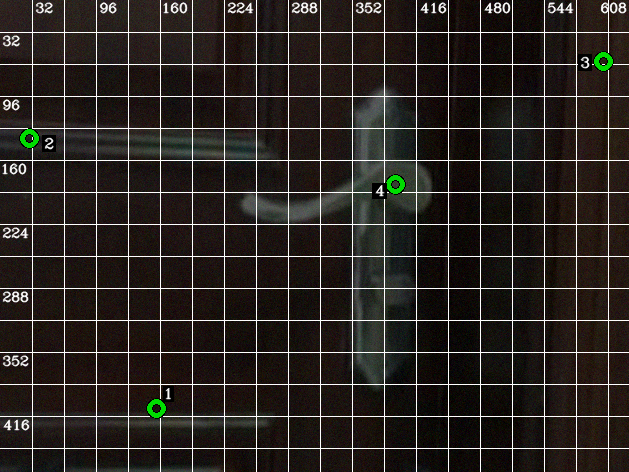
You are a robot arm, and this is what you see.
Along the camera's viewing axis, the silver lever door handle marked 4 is 45.4 cm out.
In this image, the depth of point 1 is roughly 46.2 cm.
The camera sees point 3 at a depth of 41.3 cm.
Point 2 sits 43.2 cm from the camera.
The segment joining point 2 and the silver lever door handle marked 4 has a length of 22.7 cm.
